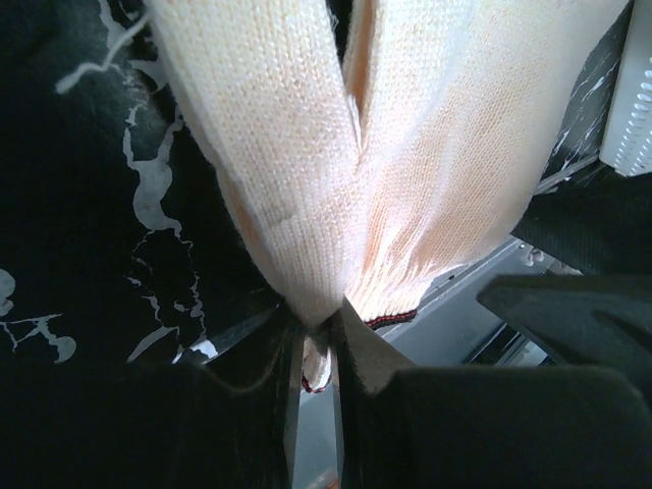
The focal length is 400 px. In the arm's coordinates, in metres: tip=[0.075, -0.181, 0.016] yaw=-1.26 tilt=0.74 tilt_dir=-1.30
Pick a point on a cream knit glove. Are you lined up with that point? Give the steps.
Cream knit glove: at (361, 204)
Spot straight below the gripper: (303, 285)
Error right in the image ~ 0.003 m
Error up in the image ~ 0.059 m
Image right, in the arm's axes = (cos(yaw), sin(yaw)) = (cos(-1.26), sin(-1.26)) = (0.306, -0.952)
Image up, in the arm's axes = (-sin(yaw), cos(yaw)) = (0.952, 0.306)
Move = error right * image right + error up * image up = 0.003 * (0.306, -0.952) + 0.059 * (0.952, 0.306) = (0.057, 0.015) m
New position = tip + move = (0.075, -0.181) + (0.057, 0.015) = (0.132, -0.166) m
Length of the move = sqrt(0.057**2 + 0.015**2) = 0.059 m
Lined up (within 0.02 m)? 0.059 >= 0.02, so no
